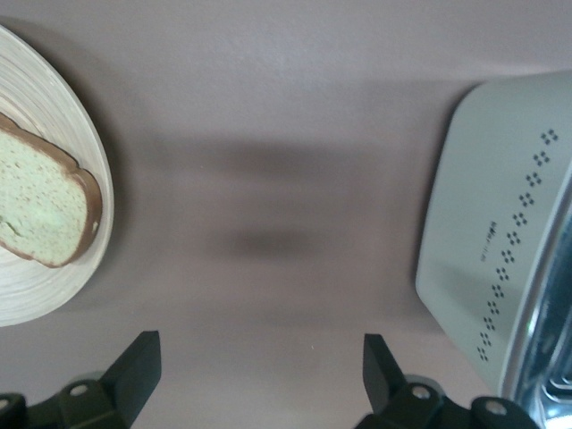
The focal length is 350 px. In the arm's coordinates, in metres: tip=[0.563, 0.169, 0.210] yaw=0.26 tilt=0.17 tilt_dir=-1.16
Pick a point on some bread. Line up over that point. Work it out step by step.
Bread: pixel (50, 198)
Going straight down, the gripper lands at: (270, 216)
Error right in the picture: about -0.198 m
Error up in the picture: about 0.033 m
Picture right, in the arm's axes = (cos(yaw), sin(yaw)) = (cos(0.26), sin(0.26)) = (0.966, 0.257)
Picture up, in the arm's axes = (-sin(yaw), cos(yaw)) = (-0.257, 0.966)
Move = error right * picture right + error up * picture up = -0.198 * (0.966, 0.257) + 0.033 * (-0.257, 0.966) = (-0.200, -0.019) m
Target = tip + move = (0.563, 0.169) + (-0.200, -0.019) = (0.363, 0.150) m
Length of the move = sqrt((-0.200)^2 + (-0.019)^2) = 0.201 m
Lined up before the move (within 0.02 m)? 0.201 >= 0.02, so no
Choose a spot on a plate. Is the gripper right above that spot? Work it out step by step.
Plate: pixel (37, 97)
Going straight down, the gripper lands at: (270, 216)
Error right in the picture: about -0.200 m
Error up in the picture: about 0.120 m
Picture right, in the arm's axes = (cos(yaw), sin(yaw)) = (cos(0.26), sin(0.26)) = (0.966, 0.257)
Picture up, in the arm's axes = (-sin(yaw), cos(yaw)) = (-0.257, 0.966)
Move = error right * picture right + error up * picture up = -0.200 * (0.966, 0.257) + 0.120 * (-0.257, 0.966) = (-0.224, 0.065) m
Target = tip + move = (0.563, 0.169) + (-0.224, 0.065) = (0.339, 0.234) m
Length of the move = sqrt((-0.224)^2 + 0.065^2) = 0.233 m
Lined up (within 0.02 m)? 0.233 >= 0.02, so no
